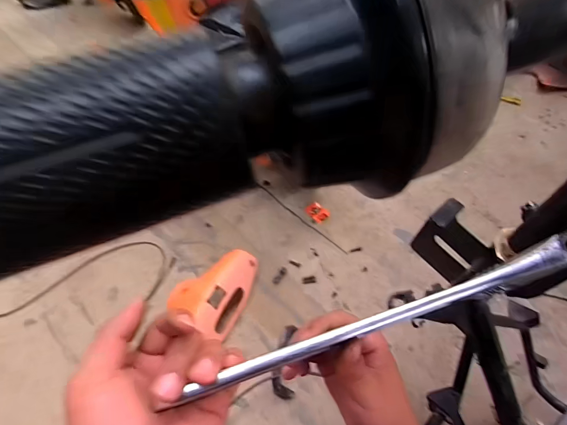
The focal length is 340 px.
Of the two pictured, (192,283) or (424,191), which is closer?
(192,283)

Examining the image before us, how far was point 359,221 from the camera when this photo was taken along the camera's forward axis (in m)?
1.048

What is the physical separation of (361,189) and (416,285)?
0.375 m

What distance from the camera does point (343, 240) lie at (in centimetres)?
100.2

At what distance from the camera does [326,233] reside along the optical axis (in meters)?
1.017

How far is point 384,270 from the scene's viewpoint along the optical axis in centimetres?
93.1

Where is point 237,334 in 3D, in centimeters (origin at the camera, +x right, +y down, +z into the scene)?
(-11.0, 29.9, 85.3)

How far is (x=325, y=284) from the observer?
911 mm

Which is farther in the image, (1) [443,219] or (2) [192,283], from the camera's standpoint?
(2) [192,283]

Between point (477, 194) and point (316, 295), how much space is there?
2.291ft

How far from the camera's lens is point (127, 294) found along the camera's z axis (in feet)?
3.078

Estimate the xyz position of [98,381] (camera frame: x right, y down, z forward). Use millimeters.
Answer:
(-111, 102, 219)

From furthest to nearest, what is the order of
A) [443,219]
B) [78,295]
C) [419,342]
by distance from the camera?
[78,295] → [419,342] → [443,219]

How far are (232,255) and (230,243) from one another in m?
0.141

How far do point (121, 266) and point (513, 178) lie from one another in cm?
131.0

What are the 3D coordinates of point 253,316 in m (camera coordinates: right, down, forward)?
(-0.073, 0.264, 0.874)

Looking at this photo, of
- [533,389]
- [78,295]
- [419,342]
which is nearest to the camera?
[533,389]

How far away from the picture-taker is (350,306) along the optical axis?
0.884 metres

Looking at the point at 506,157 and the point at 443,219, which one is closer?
the point at 443,219

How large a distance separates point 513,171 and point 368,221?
0.596m

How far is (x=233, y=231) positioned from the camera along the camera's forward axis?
1.048 meters

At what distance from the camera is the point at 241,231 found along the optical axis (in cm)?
104.7

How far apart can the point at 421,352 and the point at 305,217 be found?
0.494 metres
